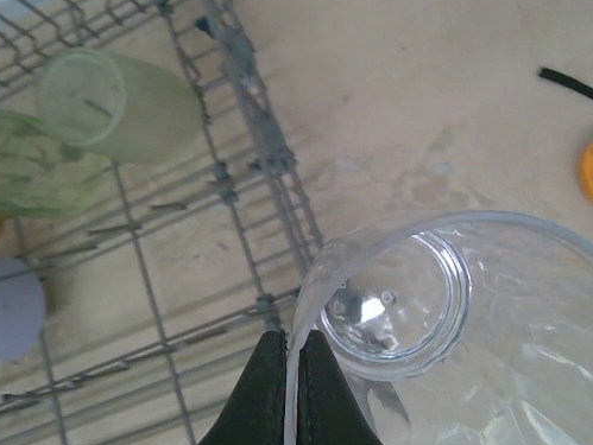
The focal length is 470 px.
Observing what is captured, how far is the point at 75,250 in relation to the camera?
43.2cm

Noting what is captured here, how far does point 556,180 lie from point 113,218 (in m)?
0.374

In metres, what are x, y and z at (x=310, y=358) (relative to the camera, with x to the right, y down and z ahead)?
(0.002, 0.024, 0.083)

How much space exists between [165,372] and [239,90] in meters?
0.264

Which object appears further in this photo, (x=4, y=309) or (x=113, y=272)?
(x=113, y=272)

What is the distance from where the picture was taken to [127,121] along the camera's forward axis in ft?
0.911

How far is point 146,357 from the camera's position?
1.318 feet

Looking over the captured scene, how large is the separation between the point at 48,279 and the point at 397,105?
0.358 m

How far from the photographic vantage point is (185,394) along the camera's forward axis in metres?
0.394

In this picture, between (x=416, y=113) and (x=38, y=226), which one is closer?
(x=416, y=113)

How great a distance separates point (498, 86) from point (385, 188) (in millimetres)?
119

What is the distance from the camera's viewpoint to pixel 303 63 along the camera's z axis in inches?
16.00

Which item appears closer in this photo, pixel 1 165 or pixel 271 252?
pixel 1 165

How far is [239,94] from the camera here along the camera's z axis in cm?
24.2

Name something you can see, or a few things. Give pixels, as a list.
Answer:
- dish rack (226,37)
- clear cup (504,391)

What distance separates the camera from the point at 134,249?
0.423m

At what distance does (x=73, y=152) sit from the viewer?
0.360 meters

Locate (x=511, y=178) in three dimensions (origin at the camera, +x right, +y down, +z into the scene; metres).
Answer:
(0.162, -0.033, 0.354)
